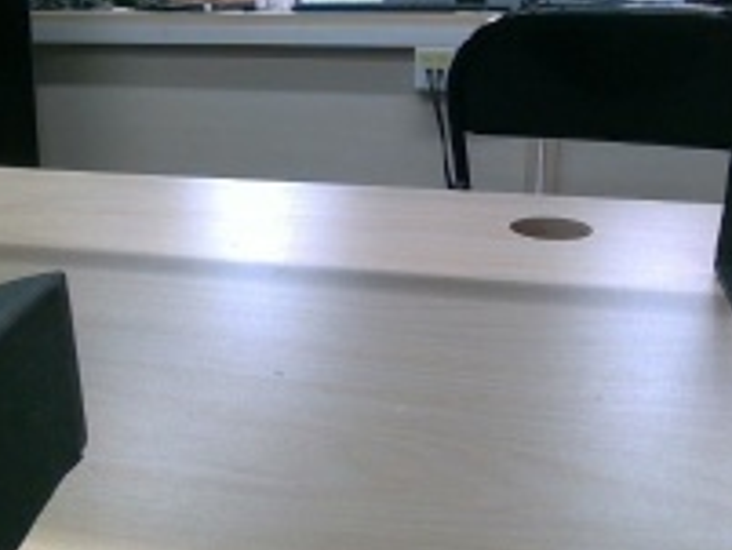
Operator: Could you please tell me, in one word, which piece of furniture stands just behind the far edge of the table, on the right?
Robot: Chair
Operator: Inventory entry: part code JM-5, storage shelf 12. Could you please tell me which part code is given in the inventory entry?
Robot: The part code given is JM-5.
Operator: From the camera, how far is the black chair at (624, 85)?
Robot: The black chair at (624, 85) sits 0.952 m from the camera.
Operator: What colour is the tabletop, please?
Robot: The tabletop is a pale beige wood colour.
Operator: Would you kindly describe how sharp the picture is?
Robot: Blurry and somewhat grainy
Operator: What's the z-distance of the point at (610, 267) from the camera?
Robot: From the viewpoint of this photo, the point at (610, 267) is 0.463 m away.
